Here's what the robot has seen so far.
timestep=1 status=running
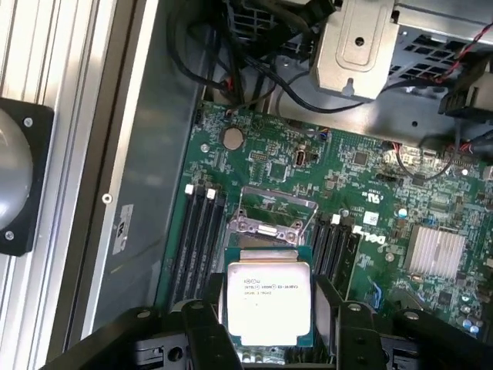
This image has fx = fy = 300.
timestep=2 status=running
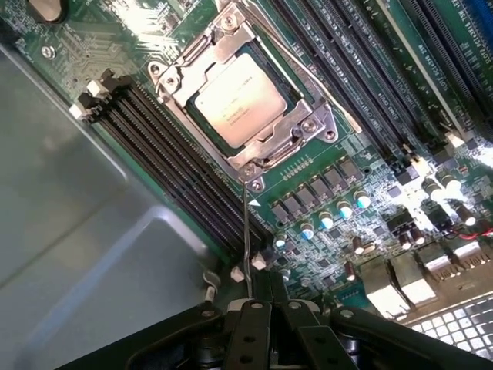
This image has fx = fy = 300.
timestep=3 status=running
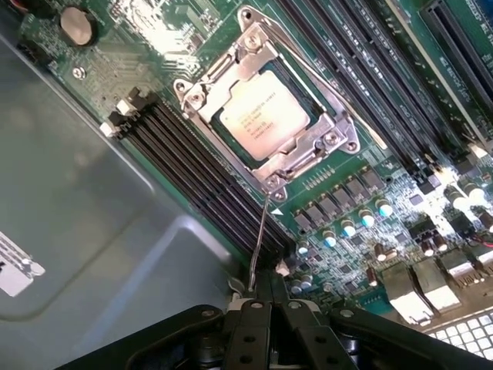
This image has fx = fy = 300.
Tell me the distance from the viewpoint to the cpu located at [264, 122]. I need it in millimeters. 178 mm
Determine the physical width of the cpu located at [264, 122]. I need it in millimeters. 43 mm
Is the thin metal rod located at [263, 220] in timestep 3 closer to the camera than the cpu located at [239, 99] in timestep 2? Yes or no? no
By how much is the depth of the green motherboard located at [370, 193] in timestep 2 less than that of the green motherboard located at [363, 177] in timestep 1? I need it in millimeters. 98 mm
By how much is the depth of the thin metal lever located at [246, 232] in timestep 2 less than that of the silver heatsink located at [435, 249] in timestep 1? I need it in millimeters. 68 mm
